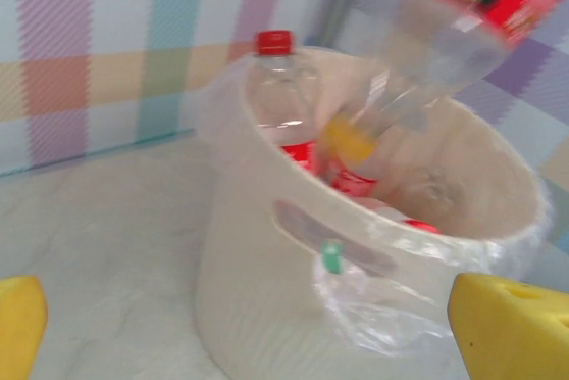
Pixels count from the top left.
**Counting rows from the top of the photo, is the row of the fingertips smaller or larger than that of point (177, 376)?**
The row number is smaller for the fingertips.

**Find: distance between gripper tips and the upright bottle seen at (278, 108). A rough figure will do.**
26 centimeters in a straight line.

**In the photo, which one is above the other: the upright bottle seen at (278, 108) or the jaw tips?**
The upright bottle seen at (278, 108) appears above the jaw tips in the photo.

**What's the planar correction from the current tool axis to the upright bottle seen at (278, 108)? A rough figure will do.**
The gripper should go 3 centimeters to the right and 5 centimeters down.

